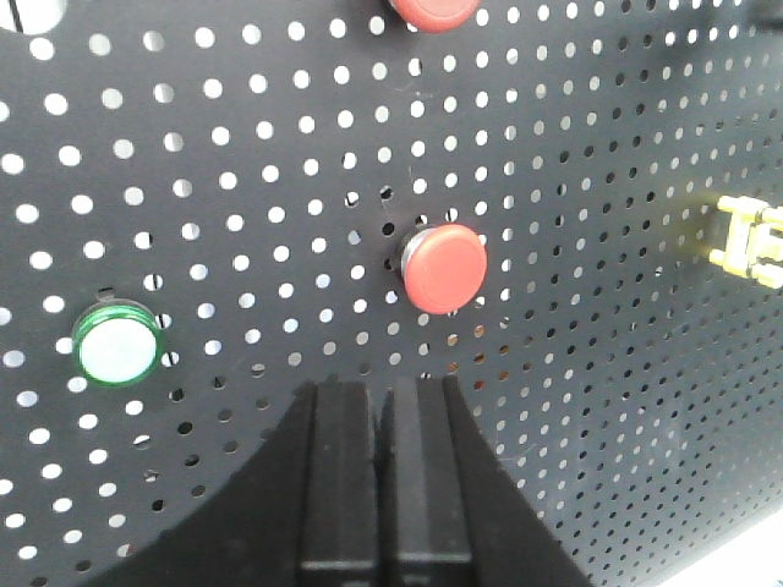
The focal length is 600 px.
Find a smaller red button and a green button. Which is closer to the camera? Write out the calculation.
Smaller red button: pixel (443, 268), depth ≈ 24.5 cm
Green button: pixel (116, 346), depth ≈ 20.7 cm
Compare the depths: 20.7 < 24.5
Closer to the camera: green button
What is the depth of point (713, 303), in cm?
38.1
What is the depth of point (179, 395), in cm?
24.2
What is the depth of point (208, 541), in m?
0.066
